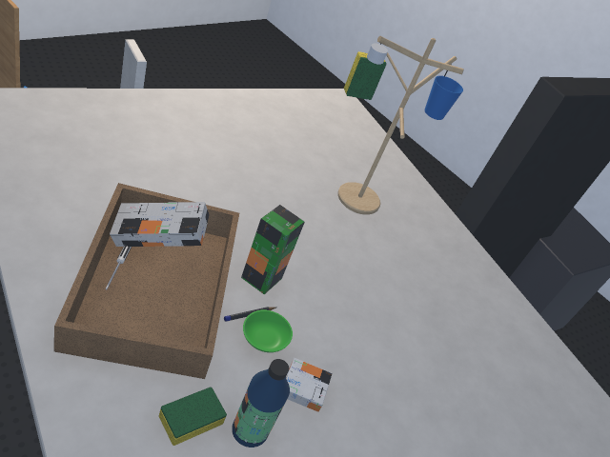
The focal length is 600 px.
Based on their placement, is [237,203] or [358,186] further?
[358,186]

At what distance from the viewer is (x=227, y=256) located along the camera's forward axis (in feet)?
4.013

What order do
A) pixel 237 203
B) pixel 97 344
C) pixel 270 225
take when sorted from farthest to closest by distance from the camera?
pixel 237 203 > pixel 270 225 > pixel 97 344

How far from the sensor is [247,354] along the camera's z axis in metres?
1.158

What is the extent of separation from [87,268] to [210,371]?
0.290m

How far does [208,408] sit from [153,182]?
0.613m

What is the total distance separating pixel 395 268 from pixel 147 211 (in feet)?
1.964

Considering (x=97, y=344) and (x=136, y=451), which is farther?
(x=97, y=344)

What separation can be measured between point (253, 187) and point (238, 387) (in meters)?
0.578

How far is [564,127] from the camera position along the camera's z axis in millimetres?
1862

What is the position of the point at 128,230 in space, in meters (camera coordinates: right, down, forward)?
(-0.353, 0.005, 1.219)

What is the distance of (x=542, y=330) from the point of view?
1452 mm

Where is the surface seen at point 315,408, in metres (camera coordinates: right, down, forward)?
(0.021, 0.335, 1.106)

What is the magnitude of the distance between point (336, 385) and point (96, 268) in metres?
0.525

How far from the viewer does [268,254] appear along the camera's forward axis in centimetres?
121.3

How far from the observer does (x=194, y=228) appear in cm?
120.5

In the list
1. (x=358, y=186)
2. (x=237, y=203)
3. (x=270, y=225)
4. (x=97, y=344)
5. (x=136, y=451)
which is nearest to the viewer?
(x=136, y=451)

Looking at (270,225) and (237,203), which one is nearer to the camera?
(270,225)

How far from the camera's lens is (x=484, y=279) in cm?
153.0

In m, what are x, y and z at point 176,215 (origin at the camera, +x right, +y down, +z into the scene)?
(-0.260, -0.026, 1.233)

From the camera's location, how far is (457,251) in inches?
62.21

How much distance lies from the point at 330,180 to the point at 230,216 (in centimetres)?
41.1

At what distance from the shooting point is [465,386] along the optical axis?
125.5 centimetres
